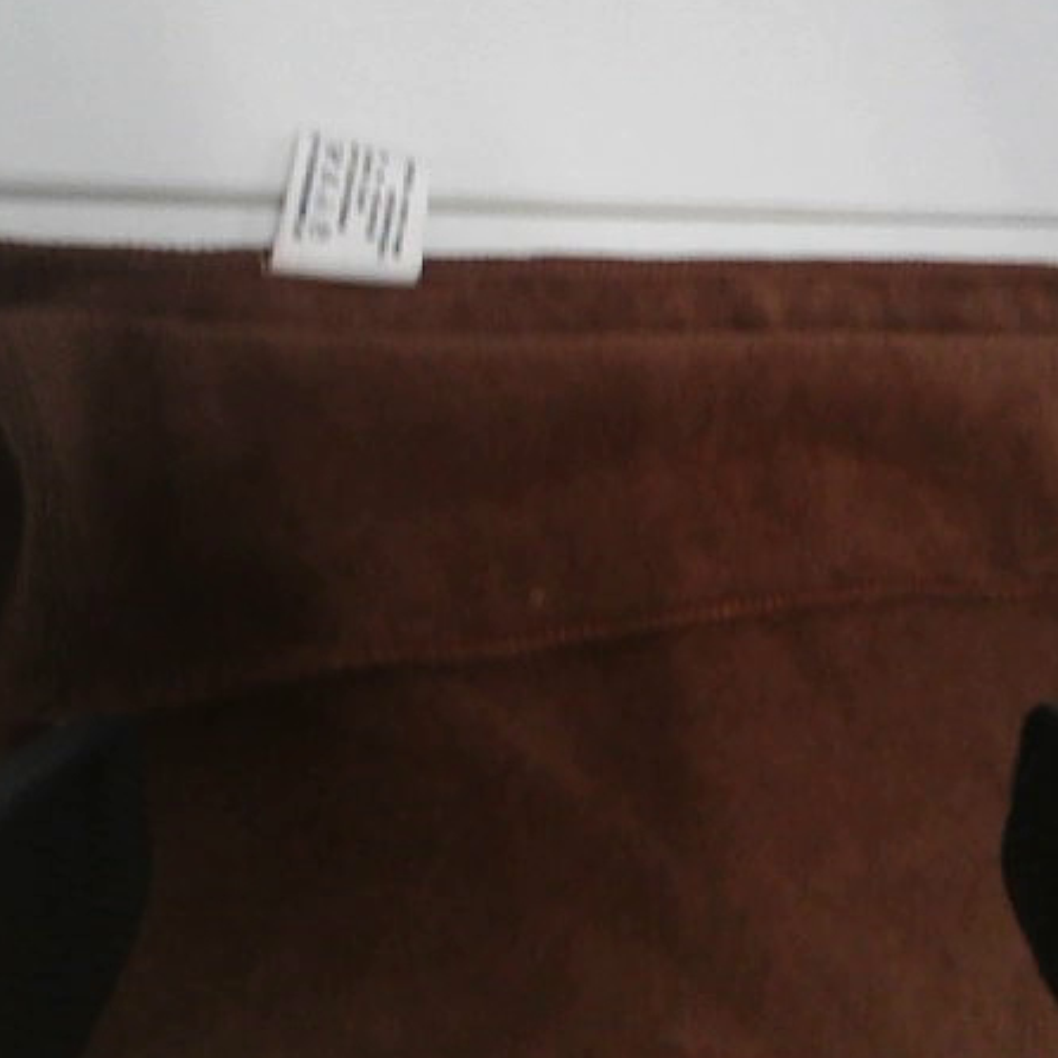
**Question:** The tag is where the towel at pixel [608, 682] has to end up. Which way does it move, left or right?
**Answer:** left

**Question:** I'm curious, is the tag narrower than 0.42 in?
**Answer:** no

**Question:** Which way does the towel at pixel [608, 682] have to go in the picture to reach the tag? Up or down?
**Answer:** up

